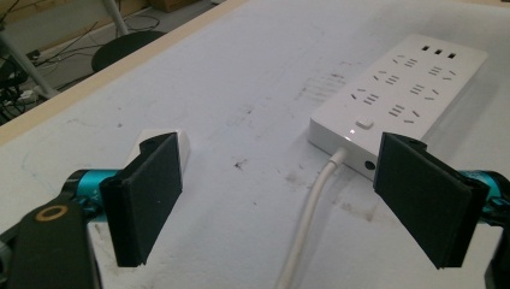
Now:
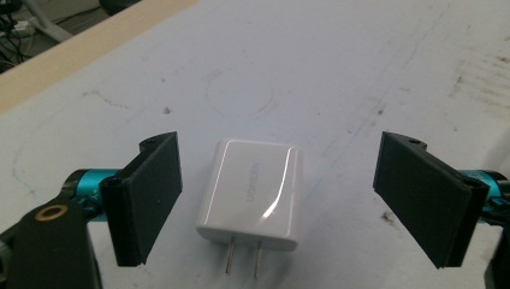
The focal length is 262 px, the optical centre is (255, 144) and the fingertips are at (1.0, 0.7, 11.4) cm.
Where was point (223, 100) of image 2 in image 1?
[155, 116]
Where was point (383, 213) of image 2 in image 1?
[235, 163]
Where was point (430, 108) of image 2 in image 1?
[280, 107]
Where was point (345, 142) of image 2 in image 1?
[224, 130]
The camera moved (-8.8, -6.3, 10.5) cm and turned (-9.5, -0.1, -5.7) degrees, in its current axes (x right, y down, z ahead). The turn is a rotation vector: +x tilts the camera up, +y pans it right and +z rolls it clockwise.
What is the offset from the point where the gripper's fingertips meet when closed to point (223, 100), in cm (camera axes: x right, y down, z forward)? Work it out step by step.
Match in image 1: (155, 116)
Lens distortion: small
Without the rotation = (155, 116) rotated by (9.5, 0.1, 5.7) degrees = (158, 61)
Parallax in x = 158 − 223 = -65 px
Pixels from centre = 158 − 255 = -97 px
Depth = (focal length × move right − pixels from centre × move ahead) / parallax = (262 × (-8.8) − (-97) × 10.5) / (-65) = (-2305.6 − (-1018.5)) / (-65) = -1287.1 / (-65) = 19.8 cm
Right of the camera = (x − centre x) × depth / focal length = (223 − 255) × 19.8 / 262 = -2.4 cm
Down from the camera = (y − centre y) × depth / focal length = (100 − 144) × 19.8 / 262 = -3.3 cm
Offset = (right, down, depth) − fingertips = (-2.4, -3.3, 19.8) − (1.0, 0.7, 11.4) = (-3.4, -4.0, 8.4) cm
If I closed now, would that point be between the fingertips? no
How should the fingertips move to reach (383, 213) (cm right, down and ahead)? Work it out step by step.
Match in image 1: (235, 163)
Lens distortion: small
Without the rotation = (235, 163) rotated by (9.5, 0.1, 5.7) degrees = (236, 117)
Parallax in x = 236 − 383 = -147 px
Pixels from centre = 236 − 255 = -19 px
Depth = (focal length × move right − pixels from centre × move ahead) / parallax = (262 × (-8.8) − (-19) × 10.5) / (-147) = (-2305.6 − (-199.5)) / (-147) = -2106.1 / (-147) = 14.3 cm
Right of the camera = (x − centre x) × depth / focal length = (383 − 255) × 14.3 / 262 = 7.0 cm
Down from the camera = (y − centre y) × depth / focal length = (213 − 144) × 14.3 / 262 = 3.8 cm
Offset = (right, down, depth) − fingertips = (7.0, 3.8, 14.3) − (1.0, 0.7, 11.4) = (6.0, 3.1, 2.9) cm
If I closed now, would that point be between the fingertips? no
